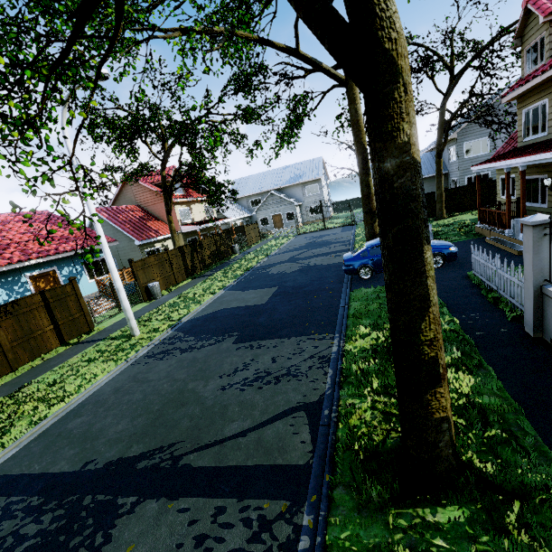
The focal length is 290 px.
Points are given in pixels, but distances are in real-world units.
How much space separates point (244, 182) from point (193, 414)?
46387mm

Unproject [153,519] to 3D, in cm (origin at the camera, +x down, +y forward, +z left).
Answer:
(346, 409, 175)

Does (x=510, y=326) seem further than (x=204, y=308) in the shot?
No

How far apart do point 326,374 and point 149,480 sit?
3.91 meters

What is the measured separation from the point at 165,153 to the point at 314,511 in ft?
78.3

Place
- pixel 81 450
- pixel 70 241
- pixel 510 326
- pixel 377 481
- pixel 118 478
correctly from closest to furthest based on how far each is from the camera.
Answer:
pixel 377 481 < pixel 118 478 < pixel 81 450 < pixel 510 326 < pixel 70 241

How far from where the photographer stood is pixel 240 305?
1285cm

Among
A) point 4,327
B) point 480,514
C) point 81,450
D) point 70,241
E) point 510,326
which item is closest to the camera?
point 480,514

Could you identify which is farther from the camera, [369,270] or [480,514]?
[369,270]

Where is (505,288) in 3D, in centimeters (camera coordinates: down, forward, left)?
(33, 769, -607)

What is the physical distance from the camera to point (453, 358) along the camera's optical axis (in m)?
5.74

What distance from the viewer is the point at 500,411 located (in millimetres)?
4481

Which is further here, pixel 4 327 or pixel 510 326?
pixel 4 327

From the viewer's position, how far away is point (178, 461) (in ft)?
16.5

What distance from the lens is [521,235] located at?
37.6 ft

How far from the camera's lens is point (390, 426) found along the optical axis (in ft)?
15.6

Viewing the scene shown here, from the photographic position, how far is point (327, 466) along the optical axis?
14.1 feet

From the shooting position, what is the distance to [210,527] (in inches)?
150

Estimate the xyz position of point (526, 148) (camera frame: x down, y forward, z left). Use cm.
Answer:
(-530, 1212, -1040)

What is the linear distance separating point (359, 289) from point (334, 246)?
11.6m

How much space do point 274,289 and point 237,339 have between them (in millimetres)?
5114

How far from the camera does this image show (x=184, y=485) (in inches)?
178

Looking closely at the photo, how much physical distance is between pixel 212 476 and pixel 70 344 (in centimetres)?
1088
